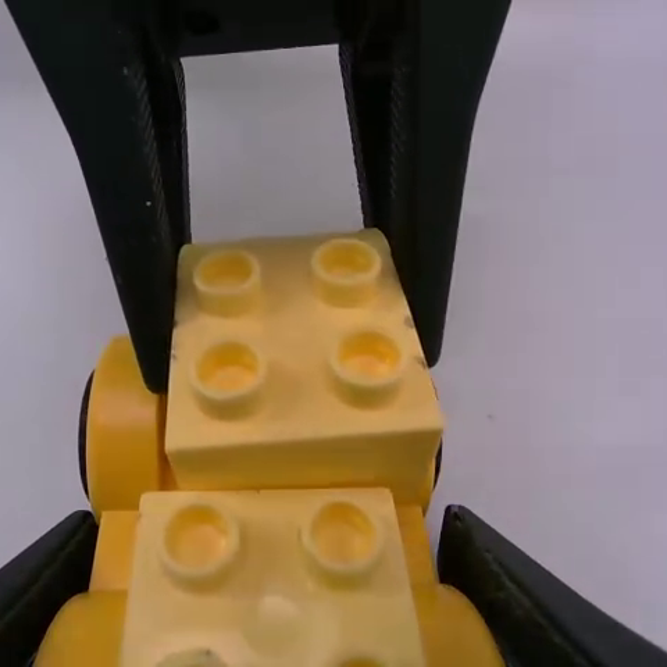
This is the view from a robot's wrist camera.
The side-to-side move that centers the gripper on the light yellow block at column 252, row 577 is 0.002 m to the left.
